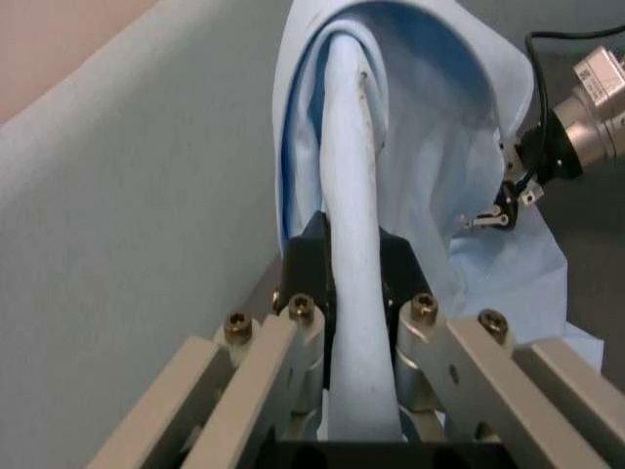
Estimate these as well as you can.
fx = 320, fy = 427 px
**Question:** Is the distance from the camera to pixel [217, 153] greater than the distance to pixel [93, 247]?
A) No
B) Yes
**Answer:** B) Yes

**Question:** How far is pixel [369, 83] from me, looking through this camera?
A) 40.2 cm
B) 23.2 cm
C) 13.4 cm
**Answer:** C) 13.4 cm

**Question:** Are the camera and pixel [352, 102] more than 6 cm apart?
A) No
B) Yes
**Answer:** B) Yes

